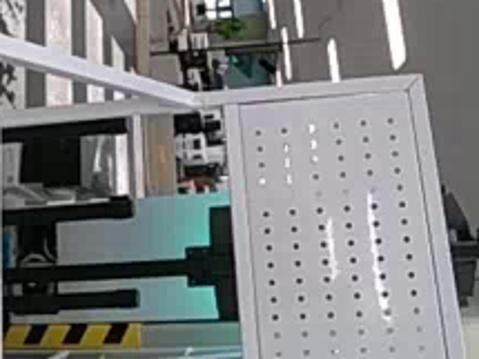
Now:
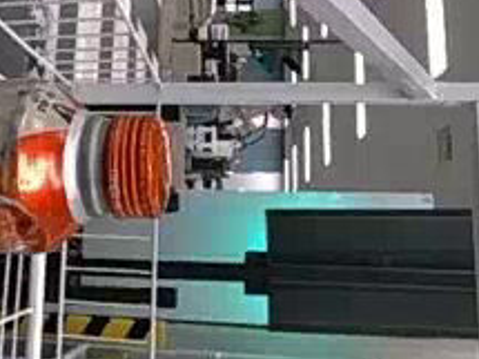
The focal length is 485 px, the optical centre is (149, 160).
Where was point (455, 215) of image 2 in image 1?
hidden
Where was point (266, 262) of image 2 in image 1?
[204, 255]
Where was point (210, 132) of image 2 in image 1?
[198, 139]
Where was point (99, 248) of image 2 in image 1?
[71, 256]
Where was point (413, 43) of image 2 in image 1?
[376, 37]
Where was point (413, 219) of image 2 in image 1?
hidden
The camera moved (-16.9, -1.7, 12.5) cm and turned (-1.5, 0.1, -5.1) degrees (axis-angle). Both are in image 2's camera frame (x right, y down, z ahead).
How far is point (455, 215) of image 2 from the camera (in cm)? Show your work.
Match in image 1: hidden, so can't triangulate
Depth ≈ 122.1 cm
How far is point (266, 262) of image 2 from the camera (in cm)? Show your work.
Match in image 1: (204, 255)
Lens distortion: small
Corrected for the turn = (204, 255) rotated by (1.5, -0.1, 5.1) degrees = (195, 246)
Parallax in x = 195 − 266 = -71 px
Pixels from centre = 195 − 149 = 46 px
Depth = (focal length × move right − pixels from centre × move ahead) / parallax = (485 × (-16.9) − 46 × 12.5) / (-71) = (-8196.5 − 575) / (-71) = -8771.5 / (-71) = 123.5 cm
